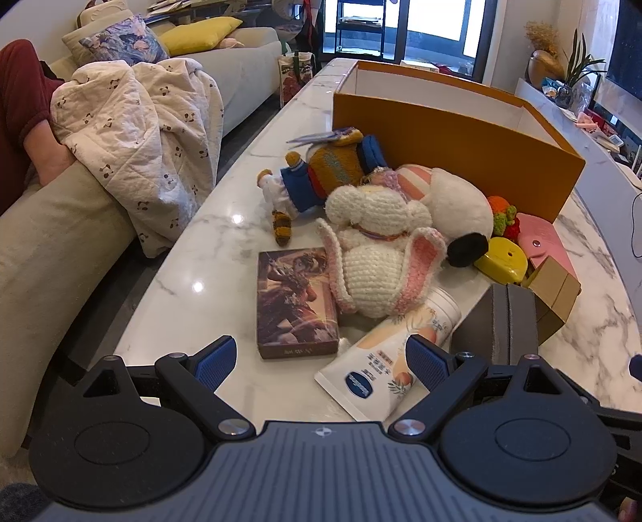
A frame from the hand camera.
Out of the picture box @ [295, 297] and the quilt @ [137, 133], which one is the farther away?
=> The quilt
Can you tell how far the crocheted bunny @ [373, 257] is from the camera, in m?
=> Approximately 0.215 m
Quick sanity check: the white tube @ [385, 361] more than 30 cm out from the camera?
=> Nope
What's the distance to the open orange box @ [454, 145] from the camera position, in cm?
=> Approximately 26.6 cm
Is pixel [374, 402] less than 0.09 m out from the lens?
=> Nope
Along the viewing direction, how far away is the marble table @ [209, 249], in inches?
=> Approximately 11.2 in
